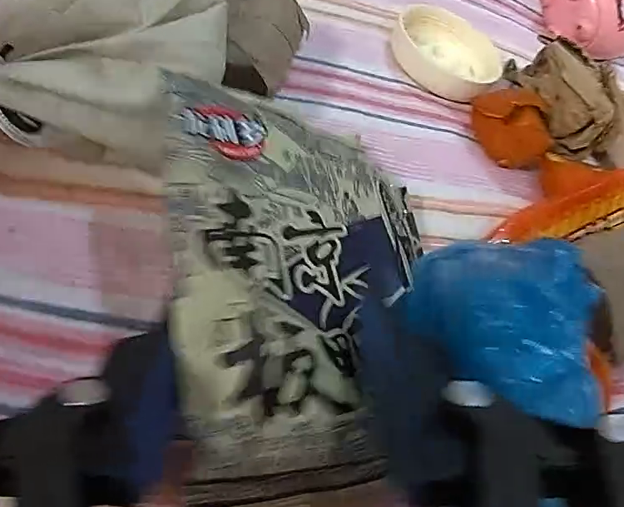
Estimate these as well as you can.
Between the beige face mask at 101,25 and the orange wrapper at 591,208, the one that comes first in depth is the beige face mask.
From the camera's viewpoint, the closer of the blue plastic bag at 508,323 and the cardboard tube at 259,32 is the blue plastic bag.
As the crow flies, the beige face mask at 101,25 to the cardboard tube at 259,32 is 0.06 m.
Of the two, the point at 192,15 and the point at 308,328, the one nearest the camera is the point at 308,328.
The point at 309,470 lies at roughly 0.10 m from the camera.
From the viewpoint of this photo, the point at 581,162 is 0.21 m away.
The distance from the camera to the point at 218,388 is 0.09 m.
